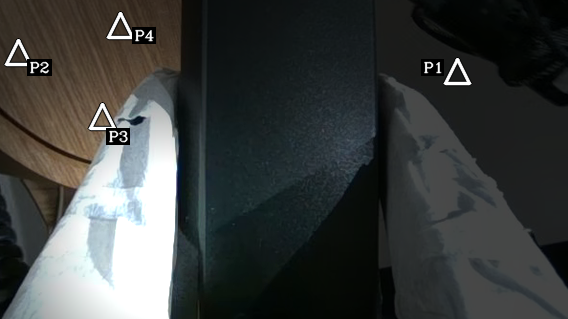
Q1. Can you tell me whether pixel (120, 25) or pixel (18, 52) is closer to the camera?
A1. pixel (18, 52)

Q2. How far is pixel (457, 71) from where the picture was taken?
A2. 102.8 centimetres

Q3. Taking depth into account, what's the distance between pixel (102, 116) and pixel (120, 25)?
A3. 6.0 centimetres

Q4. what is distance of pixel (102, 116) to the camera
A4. 39.1 centimetres

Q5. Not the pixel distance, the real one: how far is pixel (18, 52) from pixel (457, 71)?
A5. 82.3 centimetres

